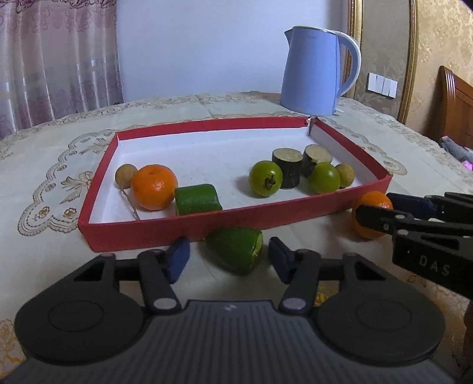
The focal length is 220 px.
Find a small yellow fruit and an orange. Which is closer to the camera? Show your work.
Small yellow fruit: pixel (124, 175), depth: about 21.3 cm
Orange: pixel (155, 183), depth: about 18.4 cm
Comparison: 18.4 < 21.3
Answer: orange
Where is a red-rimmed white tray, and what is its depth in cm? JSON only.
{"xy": [217, 152], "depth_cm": 29.5}
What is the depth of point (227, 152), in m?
0.30
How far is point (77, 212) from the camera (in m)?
0.19
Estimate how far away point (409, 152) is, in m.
0.37
